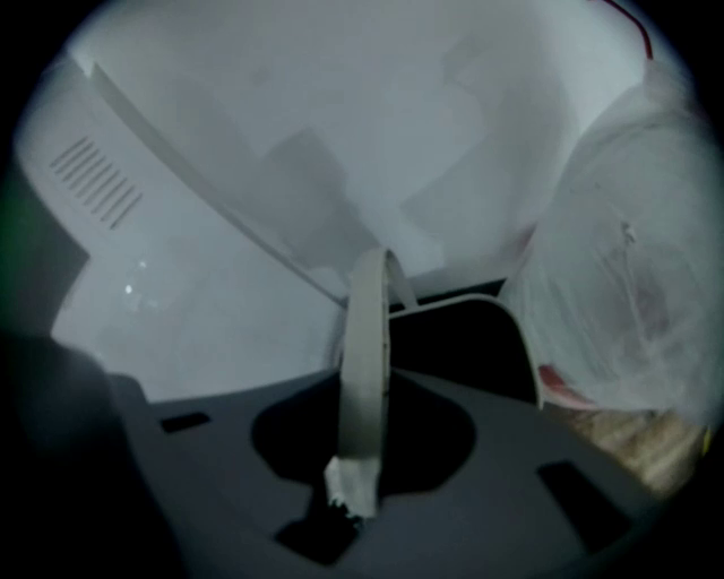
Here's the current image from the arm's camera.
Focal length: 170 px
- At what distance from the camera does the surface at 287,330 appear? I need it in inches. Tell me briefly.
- From where the picture was taken, the surface at 287,330 is about 9.4 in away.
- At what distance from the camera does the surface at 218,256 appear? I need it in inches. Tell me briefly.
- From where the picture was taken, the surface at 218,256 is about 6.6 in away.
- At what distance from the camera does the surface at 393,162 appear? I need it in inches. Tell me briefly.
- From where the picture was taken, the surface at 393,162 is about 5.7 in away.
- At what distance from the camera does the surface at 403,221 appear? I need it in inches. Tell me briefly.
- From where the picture was taken, the surface at 403,221 is about 8.0 in away.
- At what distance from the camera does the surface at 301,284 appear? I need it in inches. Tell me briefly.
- From where the picture was taken, the surface at 301,284 is about 11.1 in away.
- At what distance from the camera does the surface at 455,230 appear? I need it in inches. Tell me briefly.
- From where the picture was taken, the surface at 455,230 is about 8.3 in away.
